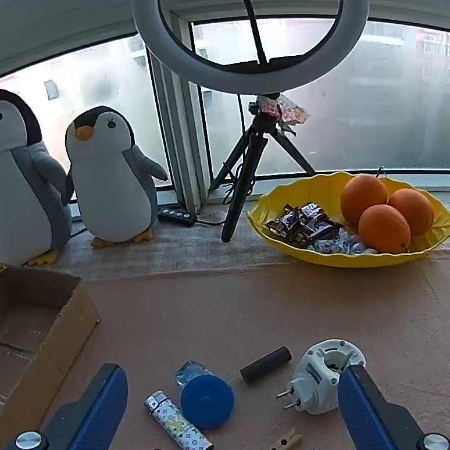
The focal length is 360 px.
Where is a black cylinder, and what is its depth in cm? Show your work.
Pixel: (265, 365)
Opposite edges: (242, 378), (288, 350)
Span in the image = √((288 - 242)² + (378 - 350)²) = 54 px
True span ≈ 5.4 cm
Depth = focal length × true span / span in the image = 360 × 5.4 / 54 = 36.0 cm
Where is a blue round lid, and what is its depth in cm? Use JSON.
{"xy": [208, 400], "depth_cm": 31.4}
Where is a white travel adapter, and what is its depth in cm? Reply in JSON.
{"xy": [324, 375], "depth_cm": 28.5}
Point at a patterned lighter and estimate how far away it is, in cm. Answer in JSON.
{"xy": [179, 425], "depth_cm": 30.7}
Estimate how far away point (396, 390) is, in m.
0.32
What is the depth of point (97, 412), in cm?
8.9
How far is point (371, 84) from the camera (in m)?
0.52
